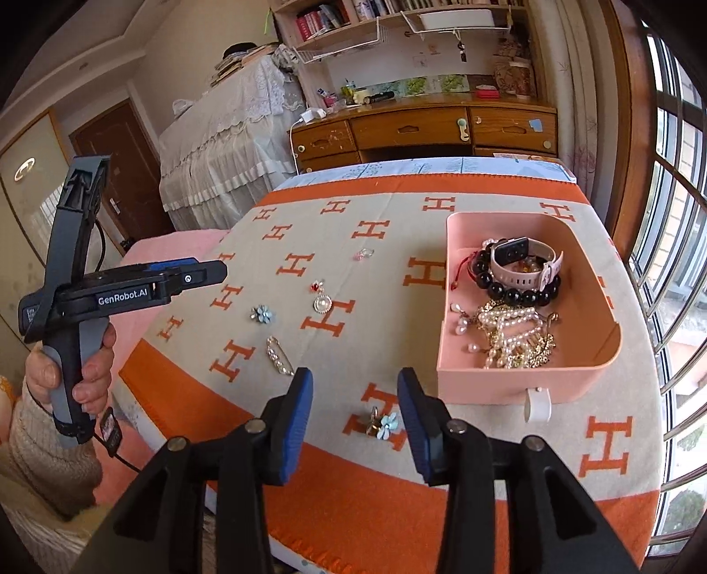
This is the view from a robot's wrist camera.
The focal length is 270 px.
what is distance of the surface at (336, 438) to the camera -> 0.178 metres, roughly.
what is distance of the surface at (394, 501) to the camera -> 0.136 metres, roughly.
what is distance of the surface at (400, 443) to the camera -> 0.163 metres, roughly.
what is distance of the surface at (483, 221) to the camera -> 0.242 metres, roughly.
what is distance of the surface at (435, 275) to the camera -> 0.261 metres, roughly.
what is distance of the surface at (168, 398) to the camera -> 0.247 metres, roughly.
